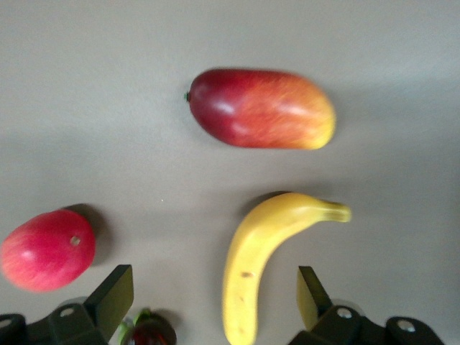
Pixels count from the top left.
Counting pixel columns from the left edge, does the apple at pixel (47,253) come after the middle column?
=> no
Looking from the camera, where would a wedge on the banana at pixel (278,218) stop it from drifting sideways into the apple at pixel (47,253), right or left?
=> left
